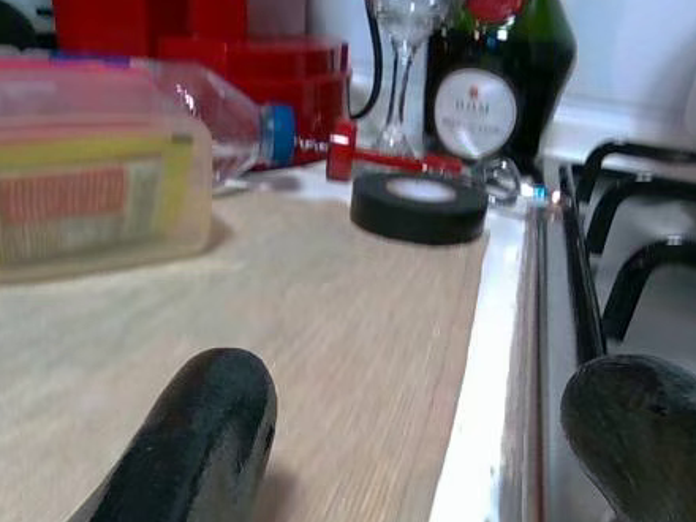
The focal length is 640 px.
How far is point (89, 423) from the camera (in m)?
0.159
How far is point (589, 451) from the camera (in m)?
0.101
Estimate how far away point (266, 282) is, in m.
0.252
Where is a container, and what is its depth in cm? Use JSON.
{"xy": [71, 170], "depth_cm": 21.7}
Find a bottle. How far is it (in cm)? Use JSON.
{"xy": [500, 59], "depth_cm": 41.8}
